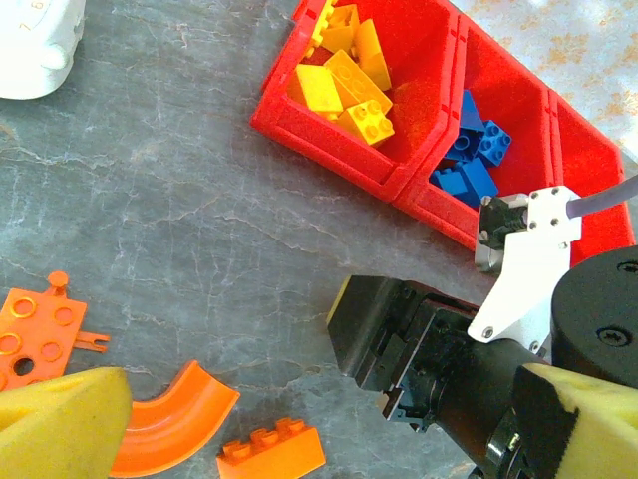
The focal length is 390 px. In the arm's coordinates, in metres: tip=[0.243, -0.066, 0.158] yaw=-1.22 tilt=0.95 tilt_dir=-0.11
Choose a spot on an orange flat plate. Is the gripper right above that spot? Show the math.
Orange flat plate: pixel (35, 334)
Going straight down, the gripper lands at: (186, 388)
Offset right in the image ≈ -0.069 m
Offset up in the image ≈ 0.023 m
Image right, in the arm's axes = (cos(yaw), sin(yaw)) = (cos(-1.22), sin(-1.22)) = (0.344, -0.939)
Image up, in the arm's axes = (-sin(yaw), cos(yaw)) = (0.939, 0.344)
Move = offset right × image right + offset up × image up = -0.069 × (0.344, -0.939) + 0.023 × (0.939, 0.344) = (-0.002, 0.073) m
Target = tip + move = (0.243, -0.066) + (-0.002, 0.073) = (0.241, 0.007) m
Length of the move = √((-0.002)² + 0.073²) = 0.073 m
Lined up (within 0.02 m)? 0.073 ≥ 0.02, so no
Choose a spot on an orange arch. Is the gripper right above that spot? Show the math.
Orange arch: pixel (170, 420)
Going straight down, the gripper lands at: (186, 388)
Offset right in the image ≈ -0.005 m
Offset up in the image ≈ -0.015 m
Image right, in the arm's axes = (cos(yaw), sin(yaw)) = (cos(-1.22), sin(-1.22)) = (0.344, -0.939)
Image up, in the arm's axes = (-sin(yaw), cos(yaw)) = (0.939, 0.344)
Move = offset right × image right + offset up × image up = -0.005 × (0.344, -0.939) + (-0.015) × (0.939, 0.344) = (-0.016, 0.000) m
Target = tip + move = (0.243, -0.066) + (-0.016, 0.000) = (0.227, -0.066) m
Length of the move = √((-0.016)² + 0.000²) = 0.016 m
Lined up (within 0.02 m)? 0.016 < 0.02, so yes
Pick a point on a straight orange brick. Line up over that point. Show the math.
Straight orange brick: pixel (271, 454)
Going straight down, the gripper lands at: (186, 388)
Offset right in the image ≈ 0.043 m
Offset up in the image ≈ -0.032 m
Image right, in the arm's axes = (cos(yaw), sin(yaw)) = (cos(-1.22), sin(-1.22)) = (0.344, -0.939)
Image up, in the arm's axes = (-sin(yaw), cos(yaw)) = (0.939, 0.344)
Move = offset right × image right + offset up × image up = 0.043 × (0.344, -0.939) + (-0.032) × (0.939, 0.344) = (-0.015, -0.051) m
Target = tip + move = (0.243, -0.066) + (-0.015, -0.051) = (0.228, -0.117) m
Length of the move = √((-0.015)² + (-0.051)²) = 0.053 m
Lined up before the move (within 0.02 m)? 0.053 ≥ 0.02, so no
